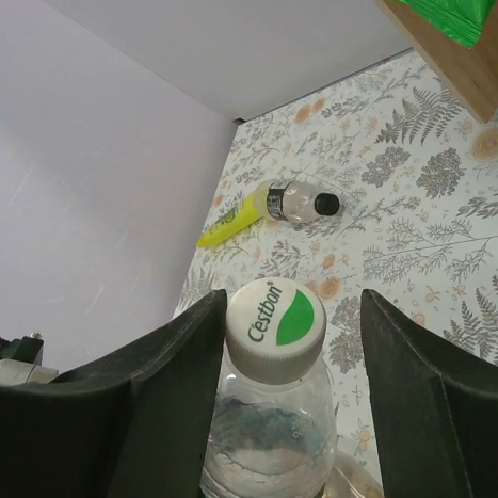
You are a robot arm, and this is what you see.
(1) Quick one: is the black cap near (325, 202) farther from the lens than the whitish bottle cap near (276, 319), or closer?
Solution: Farther.
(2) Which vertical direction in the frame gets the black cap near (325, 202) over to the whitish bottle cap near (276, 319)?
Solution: Down.
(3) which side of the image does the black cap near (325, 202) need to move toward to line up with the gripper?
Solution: Left.
